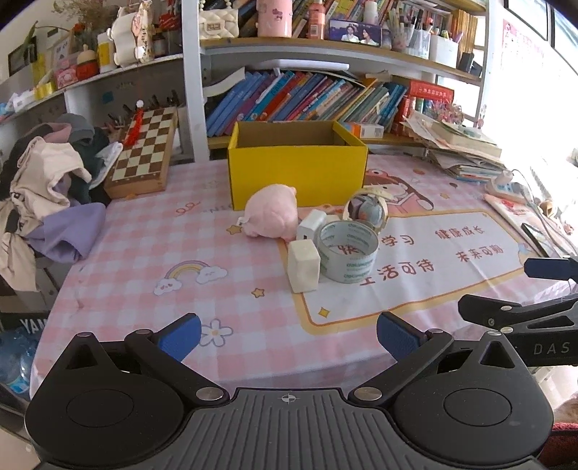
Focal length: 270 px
Q: Which of point x=250, y=36 or point x=139, y=63 is the shorter distance from the camera?
A: point x=139, y=63
Q: At which pixel can you see a white block, and how far away, in cm?
A: x=304, y=266, 30.9 cm
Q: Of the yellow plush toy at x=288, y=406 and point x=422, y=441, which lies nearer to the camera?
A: The camera can't see the yellow plush toy from here.
